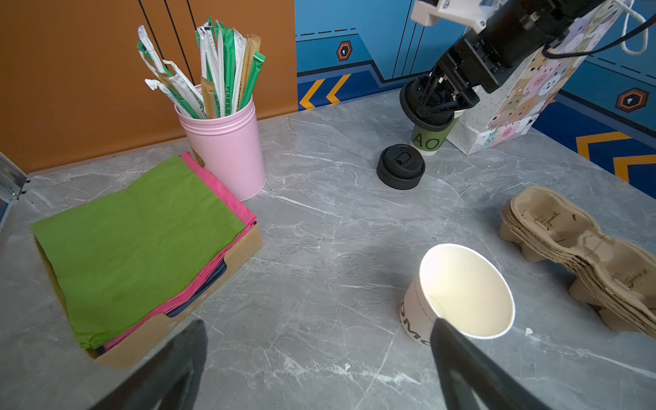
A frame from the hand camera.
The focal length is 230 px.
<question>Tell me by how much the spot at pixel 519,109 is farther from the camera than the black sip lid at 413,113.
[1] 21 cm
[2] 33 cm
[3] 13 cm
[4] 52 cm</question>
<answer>3</answer>
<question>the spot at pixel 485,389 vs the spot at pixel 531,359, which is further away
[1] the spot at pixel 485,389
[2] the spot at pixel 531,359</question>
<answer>2</answer>
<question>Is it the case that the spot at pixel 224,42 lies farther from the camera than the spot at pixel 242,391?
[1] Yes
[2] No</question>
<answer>1</answer>
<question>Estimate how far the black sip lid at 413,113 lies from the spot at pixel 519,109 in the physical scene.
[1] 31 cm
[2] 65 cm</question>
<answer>1</answer>
